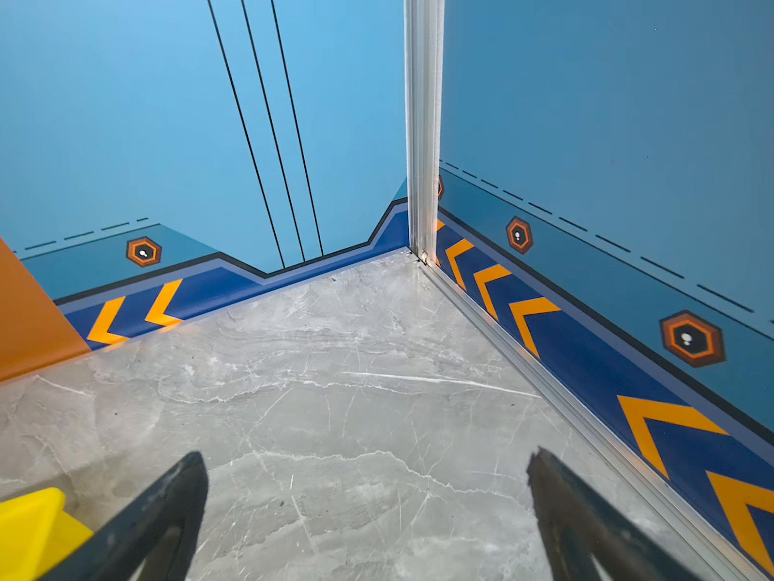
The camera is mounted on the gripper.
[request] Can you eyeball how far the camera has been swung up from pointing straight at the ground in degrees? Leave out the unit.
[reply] 52
